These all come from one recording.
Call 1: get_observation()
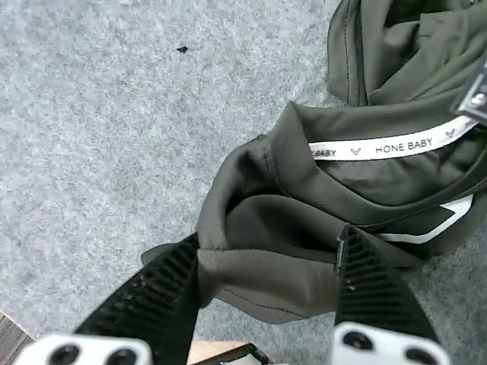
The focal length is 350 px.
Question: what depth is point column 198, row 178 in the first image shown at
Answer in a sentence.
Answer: Point column 198, row 178 in the first image shown appears at a camera distance of 22cm.

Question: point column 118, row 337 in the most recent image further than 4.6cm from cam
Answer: Yes.

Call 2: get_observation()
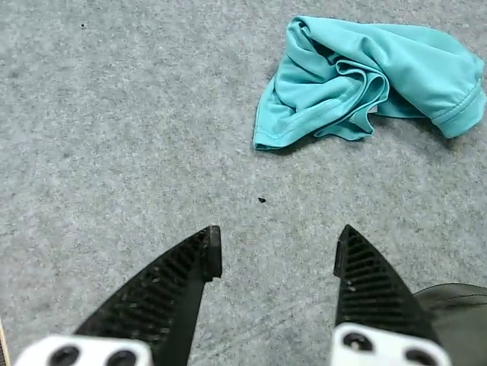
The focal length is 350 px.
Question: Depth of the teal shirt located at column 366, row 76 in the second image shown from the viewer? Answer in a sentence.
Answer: The camera depth at the teal shirt located at column 366, row 76 in the second image shown is 29cm.

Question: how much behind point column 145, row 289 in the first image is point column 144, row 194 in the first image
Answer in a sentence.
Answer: Measured from the camera, point column 144, row 194 in the first image sits behind point column 145, row 289 in the first image by 13cm.

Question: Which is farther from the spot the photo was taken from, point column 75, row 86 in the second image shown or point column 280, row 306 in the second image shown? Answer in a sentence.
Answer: Of point column 75, row 86 in the second image shown and point column 280, row 306 in the second image shown, the more distant from the viewpoint is point column 75, row 86 in the second image shown.

